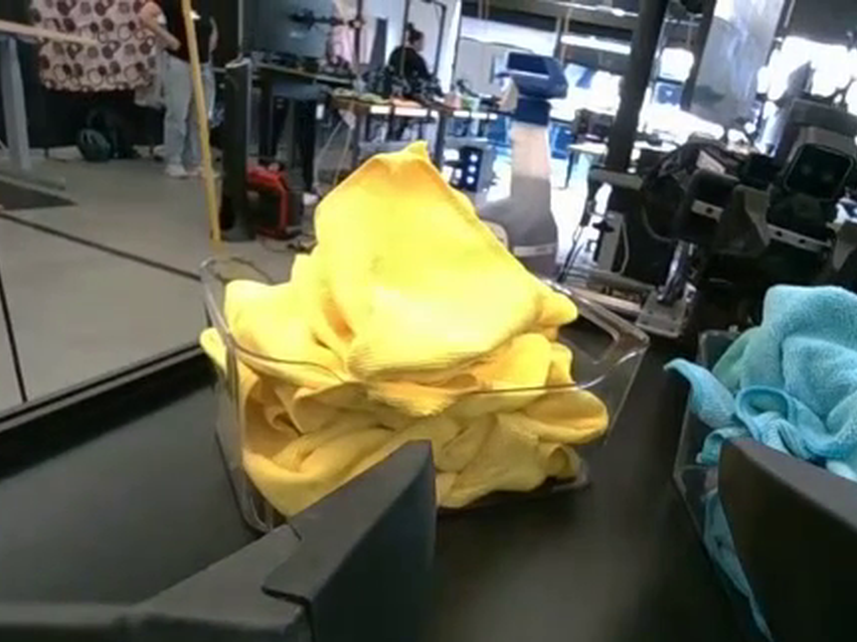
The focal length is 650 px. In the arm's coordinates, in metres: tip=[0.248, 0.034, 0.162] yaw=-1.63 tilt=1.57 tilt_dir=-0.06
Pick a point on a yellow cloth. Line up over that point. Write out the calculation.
Yellow cloth: at (402, 334)
Going straight down, the gripper lands: below the picture
Offset right in the picture ~ -0.055 m
Offset up in the picture ~ 0.189 m
Picture right, in the arm's axes = (cos(yaw), sin(yaw)) = (cos(-1.63), sin(-1.63)) = (-0.059, -0.998)
Picture up, in the arm's axes = (-sin(yaw), cos(yaw)) = (0.998, -0.059)
Move = offset right * picture right + offset up * picture up = -0.055 * (-0.059, -0.998) + 0.189 * (0.998, -0.059) = (0.192, 0.044) m
Target = tip + move = (0.248, 0.034) + (0.192, 0.044) = (0.440, 0.078) m
Distance to move = sqrt(0.192**2 + 0.044**2) = 0.197 m
Lined up before moving (within 0.02 m)? 0.197 >= 0.02, so no
